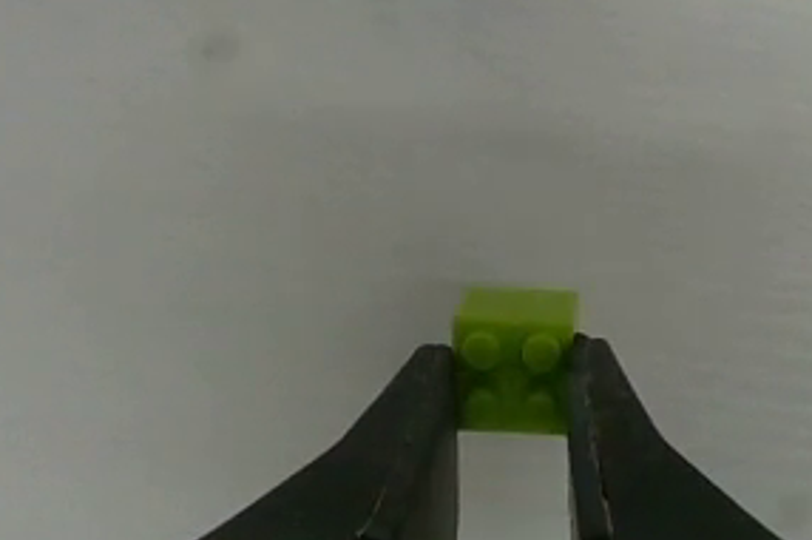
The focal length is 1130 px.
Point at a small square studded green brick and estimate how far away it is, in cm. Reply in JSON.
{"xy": [515, 333], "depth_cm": 14.6}
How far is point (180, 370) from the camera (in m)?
0.194
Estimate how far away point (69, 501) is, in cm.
20.2
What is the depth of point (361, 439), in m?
0.108
